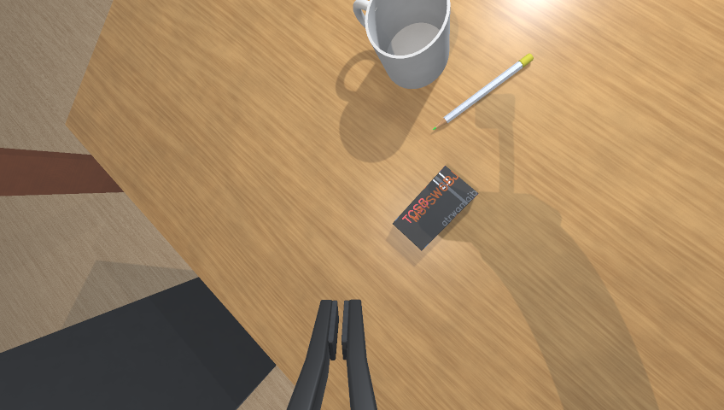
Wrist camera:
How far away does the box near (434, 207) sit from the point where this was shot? Roughly 354 mm
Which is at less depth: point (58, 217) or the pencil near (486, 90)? The pencil near (486, 90)
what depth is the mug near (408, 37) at Roughly 366 mm
